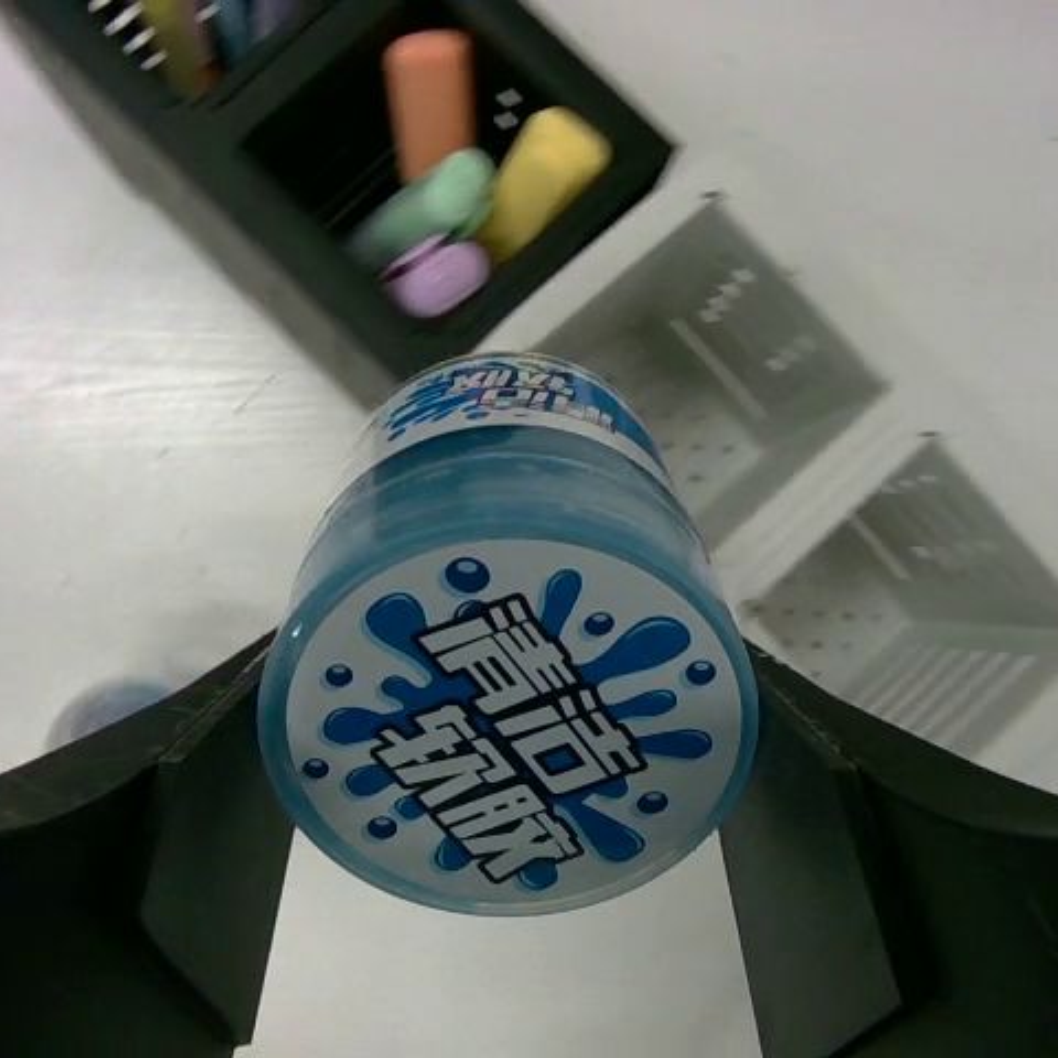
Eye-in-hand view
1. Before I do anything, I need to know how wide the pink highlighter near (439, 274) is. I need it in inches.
1.0 in.
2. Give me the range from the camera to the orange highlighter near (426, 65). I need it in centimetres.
24.9 cm.
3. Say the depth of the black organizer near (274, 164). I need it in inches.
10.1 in.
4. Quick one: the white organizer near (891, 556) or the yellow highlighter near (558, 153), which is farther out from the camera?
The white organizer.
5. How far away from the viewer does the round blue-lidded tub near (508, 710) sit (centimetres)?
10.6 cm.
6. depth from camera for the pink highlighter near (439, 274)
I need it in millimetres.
230 mm.
